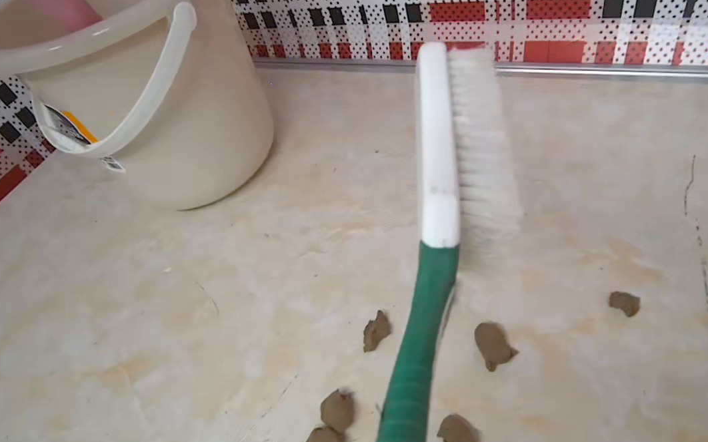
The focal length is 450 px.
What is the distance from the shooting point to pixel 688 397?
9.66 inches

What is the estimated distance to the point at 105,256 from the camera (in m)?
0.484

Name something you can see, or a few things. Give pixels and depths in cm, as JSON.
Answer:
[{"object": "white brush", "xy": [437, 150], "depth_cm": 12.9}]

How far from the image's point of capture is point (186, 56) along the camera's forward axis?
1.235ft

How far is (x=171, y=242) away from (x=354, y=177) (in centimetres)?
19.6

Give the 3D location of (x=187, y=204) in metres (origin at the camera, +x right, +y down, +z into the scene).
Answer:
(-0.168, -0.013, 0.480)

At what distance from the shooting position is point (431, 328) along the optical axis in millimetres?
103

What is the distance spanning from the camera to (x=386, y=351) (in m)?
0.322

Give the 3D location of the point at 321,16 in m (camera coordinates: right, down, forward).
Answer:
(-0.041, -0.252, 0.646)

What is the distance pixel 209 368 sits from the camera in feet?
1.167

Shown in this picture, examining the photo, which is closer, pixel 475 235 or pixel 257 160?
pixel 475 235

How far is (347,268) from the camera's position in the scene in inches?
15.13

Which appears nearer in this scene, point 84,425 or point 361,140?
point 84,425

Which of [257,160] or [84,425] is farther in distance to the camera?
[257,160]

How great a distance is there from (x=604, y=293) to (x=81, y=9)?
0.412m

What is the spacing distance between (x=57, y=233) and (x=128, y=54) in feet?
0.897

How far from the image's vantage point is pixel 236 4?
690 millimetres

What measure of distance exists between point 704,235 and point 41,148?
0.808 metres
